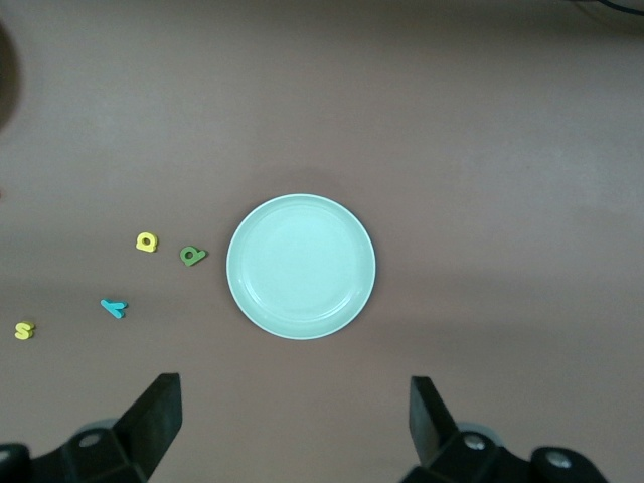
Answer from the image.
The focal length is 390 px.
The depth of point x=573, y=74 is 515mm.
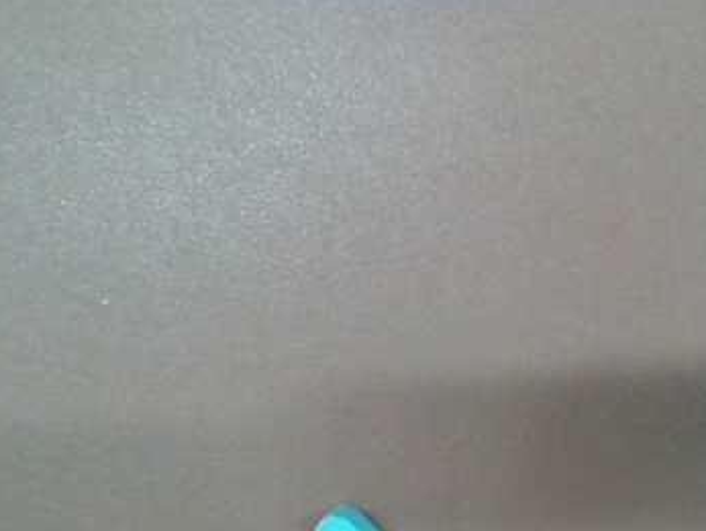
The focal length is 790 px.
The depth of point x=288, y=197 is 159mm.
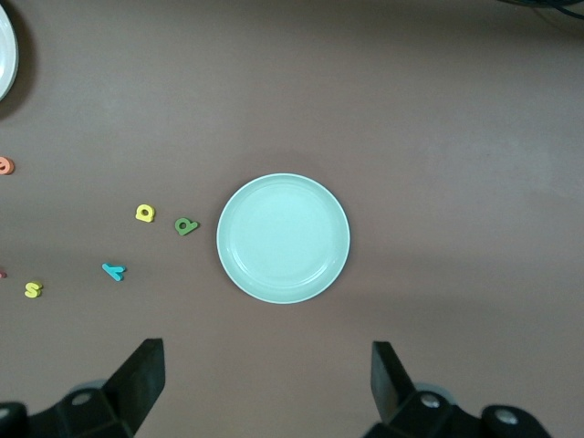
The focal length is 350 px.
The depth of point x=378, y=370 is 137mm.
